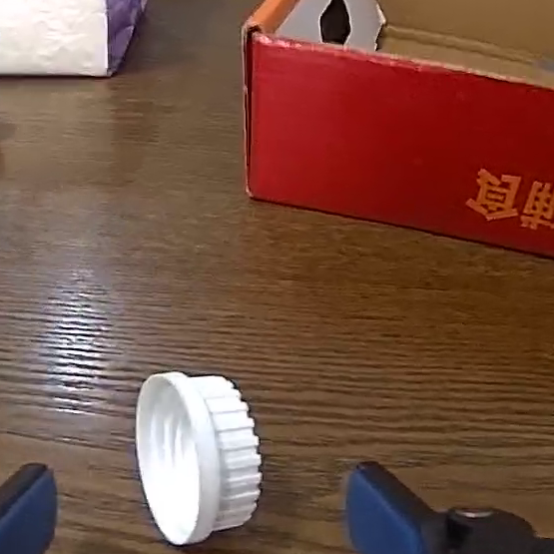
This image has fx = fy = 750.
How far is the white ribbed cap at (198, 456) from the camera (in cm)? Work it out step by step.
True size ≈ 3.6 cm
Edge pixels: (186, 375), (211, 533)
Size in pixels = √((211 − 186)² + (533 − 375)²) = 160 px
Distance = focal length × true size / size in pixels = 750 × 3.6 / 160 = 16.9 cm
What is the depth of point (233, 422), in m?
0.166
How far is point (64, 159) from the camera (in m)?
0.331
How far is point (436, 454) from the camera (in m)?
0.200
